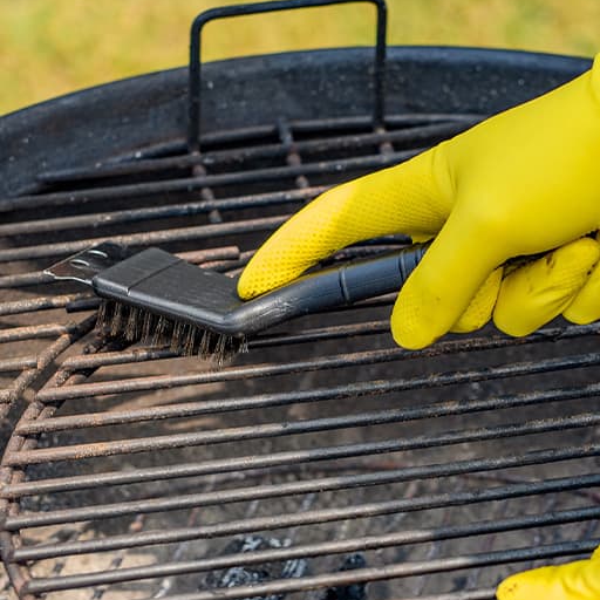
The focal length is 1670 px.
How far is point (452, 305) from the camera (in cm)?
68.4
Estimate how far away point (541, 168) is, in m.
0.67
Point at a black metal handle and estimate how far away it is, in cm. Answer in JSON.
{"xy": [281, 7], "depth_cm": 76.5}
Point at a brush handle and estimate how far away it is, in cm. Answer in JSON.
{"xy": [327, 291], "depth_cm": 69.4}
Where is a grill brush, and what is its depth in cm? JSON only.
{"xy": [213, 298], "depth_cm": 71.1}
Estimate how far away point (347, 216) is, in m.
0.70
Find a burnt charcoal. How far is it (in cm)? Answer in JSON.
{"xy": [247, 578], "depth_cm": 75.9}
